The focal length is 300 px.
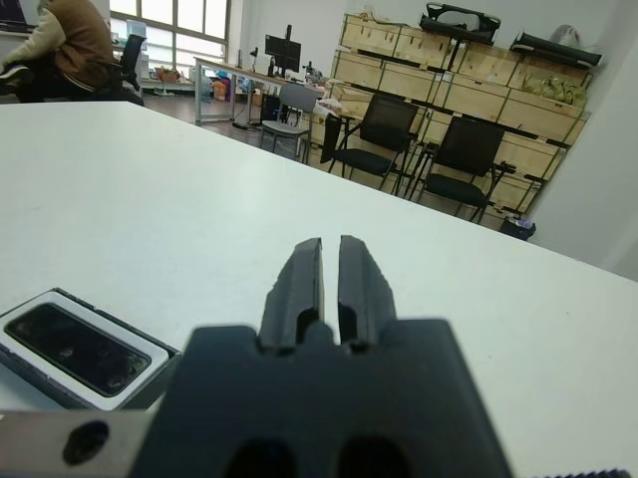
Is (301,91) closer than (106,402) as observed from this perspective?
No

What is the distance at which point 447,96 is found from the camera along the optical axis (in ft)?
8.728

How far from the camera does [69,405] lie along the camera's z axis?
14.9 centimetres

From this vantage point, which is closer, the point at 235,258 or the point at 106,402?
the point at 106,402

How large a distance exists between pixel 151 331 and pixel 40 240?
158 mm

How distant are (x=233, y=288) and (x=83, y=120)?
0.621 meters

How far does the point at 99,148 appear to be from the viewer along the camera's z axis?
48.8 cm

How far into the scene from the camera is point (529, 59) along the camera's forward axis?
2483 mm

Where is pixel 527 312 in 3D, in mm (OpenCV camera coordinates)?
(245, 70, 364)

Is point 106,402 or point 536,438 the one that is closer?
point 106,402

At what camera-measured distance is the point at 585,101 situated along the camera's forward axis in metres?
2.414

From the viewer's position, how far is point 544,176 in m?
2.509

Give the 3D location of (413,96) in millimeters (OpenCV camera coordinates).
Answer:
(792, -1507, 2788)

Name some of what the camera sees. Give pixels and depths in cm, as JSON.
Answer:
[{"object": "seated person", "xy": [70, 50], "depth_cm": 176.3}]

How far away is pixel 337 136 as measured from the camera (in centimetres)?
263.4

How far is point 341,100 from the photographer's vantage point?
9.774 ft

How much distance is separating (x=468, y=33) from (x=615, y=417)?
10.444ft

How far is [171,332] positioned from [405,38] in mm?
3372
